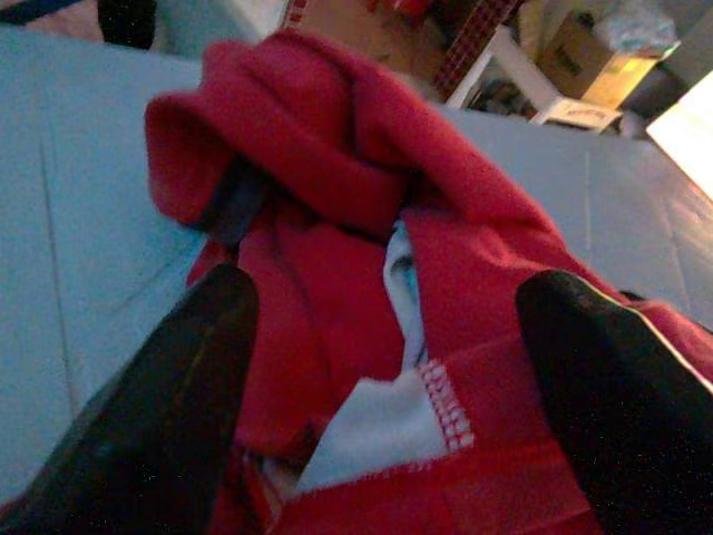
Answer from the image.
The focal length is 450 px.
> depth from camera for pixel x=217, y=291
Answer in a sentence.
That's 8.3 centimeters.
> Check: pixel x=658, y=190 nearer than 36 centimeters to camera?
no
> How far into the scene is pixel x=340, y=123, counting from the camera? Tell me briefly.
About 15.0 centimeters from the camera.
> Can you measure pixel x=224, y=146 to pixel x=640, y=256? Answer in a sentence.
It's about 35.9 centimeters.
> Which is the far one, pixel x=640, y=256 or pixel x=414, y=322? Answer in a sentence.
Pixel x=640, y=256 is the farther one.
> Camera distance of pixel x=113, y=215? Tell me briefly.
17.7 centimeters, roughly.
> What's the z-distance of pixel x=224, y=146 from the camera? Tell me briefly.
15.7 centimeters from the camera.
